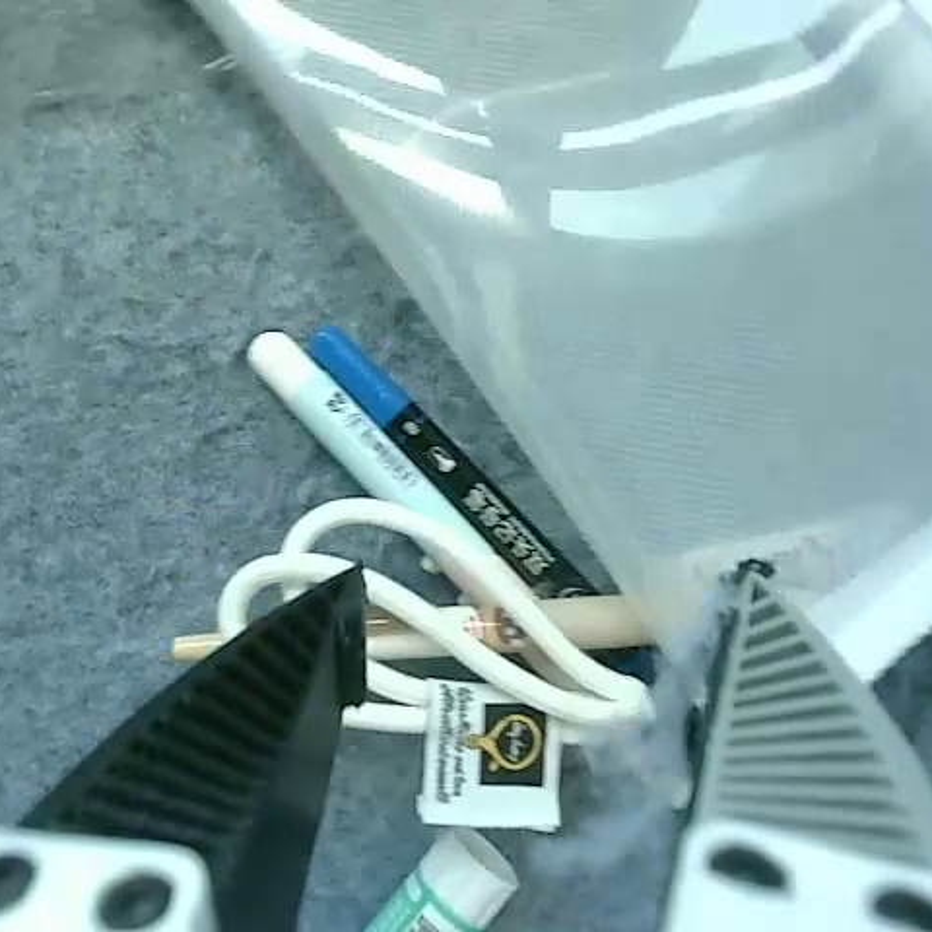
How wide do my fingers need to spread to hold the paper tag at <494, 748>, in centimeters? Leave out the unit. 2.8
So how far away from us is the paper tag at <494, 748> in this picture, in centimeters? Leave out the unit. 18.4
